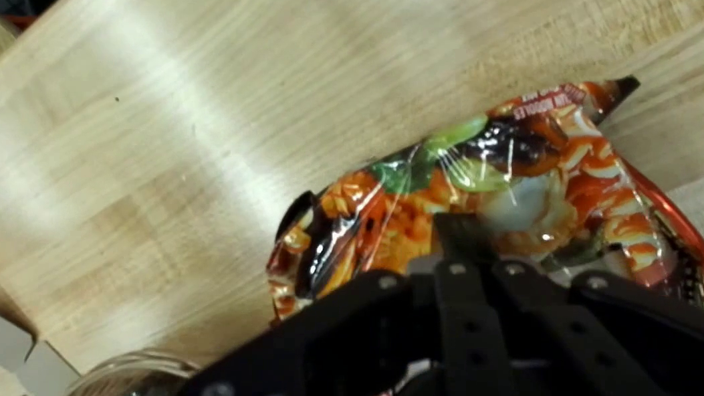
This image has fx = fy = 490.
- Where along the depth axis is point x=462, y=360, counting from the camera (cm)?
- about 8.6 centimetres
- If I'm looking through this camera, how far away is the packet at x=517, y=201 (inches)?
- about 6.2 inches
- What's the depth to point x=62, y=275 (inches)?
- about 11.9 inches
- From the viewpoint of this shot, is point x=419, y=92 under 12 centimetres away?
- no
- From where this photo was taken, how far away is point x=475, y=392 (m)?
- about 0.076 metres
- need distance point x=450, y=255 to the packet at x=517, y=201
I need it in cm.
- about 3.7 centimetres
